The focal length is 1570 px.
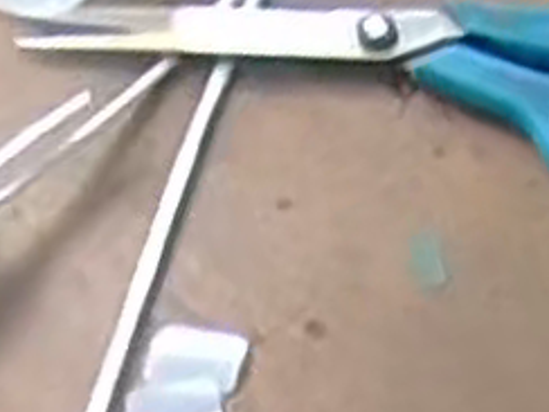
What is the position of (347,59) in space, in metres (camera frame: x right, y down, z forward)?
(0.022, -0.043, 0.466)

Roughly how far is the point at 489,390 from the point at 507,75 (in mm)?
100

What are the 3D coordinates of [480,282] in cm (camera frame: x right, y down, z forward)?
(5.4, 2.0, 41.2)

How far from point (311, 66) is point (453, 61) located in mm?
43

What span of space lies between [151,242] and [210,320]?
31mm

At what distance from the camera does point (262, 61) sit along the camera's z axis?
1.541 ft

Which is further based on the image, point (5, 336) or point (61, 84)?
point (61, 84)

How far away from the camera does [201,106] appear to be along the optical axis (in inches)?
18.17

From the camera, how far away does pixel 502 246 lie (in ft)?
1.38

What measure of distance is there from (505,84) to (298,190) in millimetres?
66

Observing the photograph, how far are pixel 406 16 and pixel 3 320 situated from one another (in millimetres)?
146

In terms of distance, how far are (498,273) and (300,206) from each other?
0.06 m

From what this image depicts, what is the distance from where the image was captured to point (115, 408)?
39.9 cm

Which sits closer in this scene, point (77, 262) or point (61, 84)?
point (77, 262)

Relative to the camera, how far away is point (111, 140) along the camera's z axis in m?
0.46

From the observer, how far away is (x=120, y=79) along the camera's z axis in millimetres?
472

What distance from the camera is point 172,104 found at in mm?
464

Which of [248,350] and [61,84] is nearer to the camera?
[248,350]

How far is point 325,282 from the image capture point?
1.373 feet

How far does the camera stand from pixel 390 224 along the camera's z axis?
42.8 centimetres

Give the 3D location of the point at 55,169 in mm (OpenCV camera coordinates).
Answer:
(-62, -10, 454)
